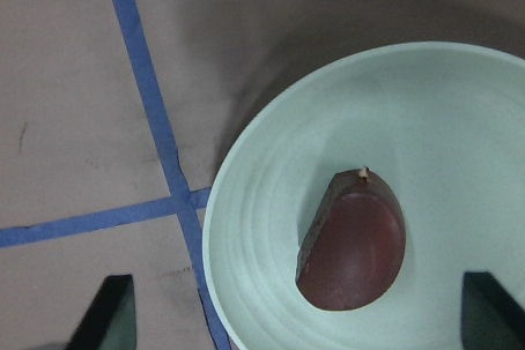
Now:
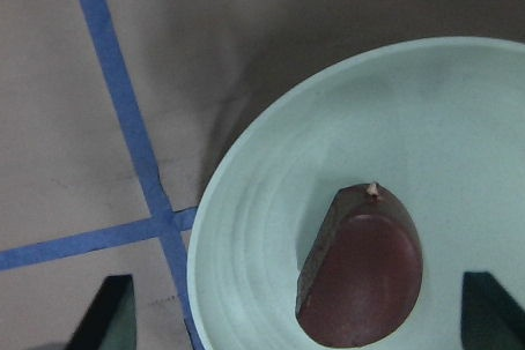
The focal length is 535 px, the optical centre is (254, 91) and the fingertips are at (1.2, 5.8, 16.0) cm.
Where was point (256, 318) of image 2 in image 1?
[261, 287]
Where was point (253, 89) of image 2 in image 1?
[263, 84]
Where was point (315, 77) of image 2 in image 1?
[313, 74]
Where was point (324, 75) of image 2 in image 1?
[322, 72]
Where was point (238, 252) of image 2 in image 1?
[246, 228]
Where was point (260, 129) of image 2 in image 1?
[266, 120]
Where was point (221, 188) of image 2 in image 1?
[231, 172]
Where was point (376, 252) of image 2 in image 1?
[365, 226]
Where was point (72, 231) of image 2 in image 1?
[101, 207]
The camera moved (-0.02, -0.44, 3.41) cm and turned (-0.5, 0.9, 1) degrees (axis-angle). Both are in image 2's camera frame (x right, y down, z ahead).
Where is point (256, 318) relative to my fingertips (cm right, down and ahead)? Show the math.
In image 1: (261, 287)
Lens distortion: small
With the camera's turn undone = (261, 287) rotated by (0.5, -0.9, -1) degrees = (256, 282)
Disparity in y = 282 - 318 = -36 px
Pixels from centre = 282 - 91 = 191 px
Depth = (focal length * move down - pixels from centre * move ahead) / disparity = (535 * (-0.44) - 191 * 3.41) / (-36) = (-235.4 - 651.31) / (-36) = -886.71 / (-36) = 24.6 cm
Right of the camera = (x - centre x) * depth / focal length = (256 - 254) * 24.6 / 535 = 0.1 cm
Down from the camera = (y - centre y) * depth / focal length = (318 - 91) * 24.6 / 535 = 10.4 cm
From the fingertips = (right, down, depth) - fingertips = (0.1, 10.4, 24.6) - (1.2, 5.8, 16.0) = (-1.1, 4.6, 8.6) cm
Would the fingertips close on that exact spot? no
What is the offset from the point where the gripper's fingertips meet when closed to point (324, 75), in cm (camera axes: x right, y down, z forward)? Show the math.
In image 1: (322, 72)
Lens distortion: small
With the camera's turn undone = (322, 72) rotated by (0.5, -0.9, -1) degrees = (313, 66)
Disparity in x = 313 - 324 = -11 px
Pixels from centre = 313 - 254 = 59 px
Depth = (focal length * move right - pixels from centre * move ahead) / disparity = (535 * (-0.02) - 59 * 3.41) / (-11) = (-10.7 - 201.19) / (-11) = -211.89 / (-11) = 19.3 cm
Right of the camera = (x - centre x) * depth / focal length = (324 - 254) * 19.3 / 535 = 2.5 cm
Down from the camera = (y - centre y) * depth / focal length = (75 - 91) * 19.3 / 535 = -0.6 cm
From the fingertips = (right, down, depth) - fingertips = (2.5, -0.6, 19.3) - (1.2, 5.8, 16.0) = (1.3, -6.4, 3.3) cm
Would the fingertips close on that exact spot? no
